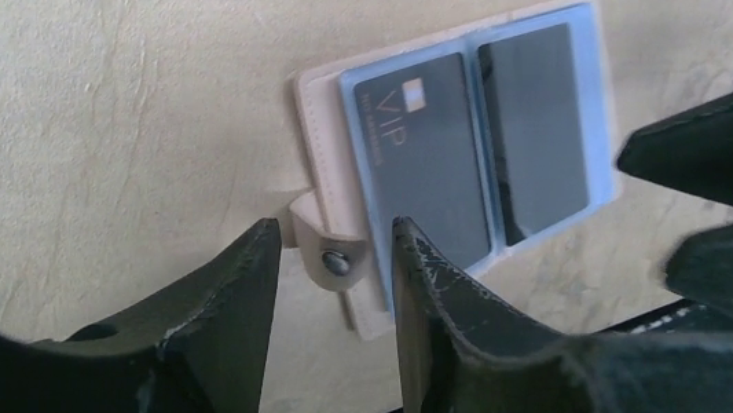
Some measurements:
right of the claw: the dark grey credit card at (414, 108)? Write 1 for yes and 0 for no. Answer: 1
Is the dark grey credit card at (414, 108) beyond where the jaws end up after a 3 cm advance along their pointing direction? Write 1 for yes and 0 for no. Answer: 1
Is my end effector aligned on the card holder at (472, 128) inside 4 cm? Write 1 for yes and 0 for no. Answer: 0
How much further along its pointing direction must the tool tip go to reach the level of the card holder at (472, 128) in centimetres? Answer: 6.1 cm in the pointing direction.
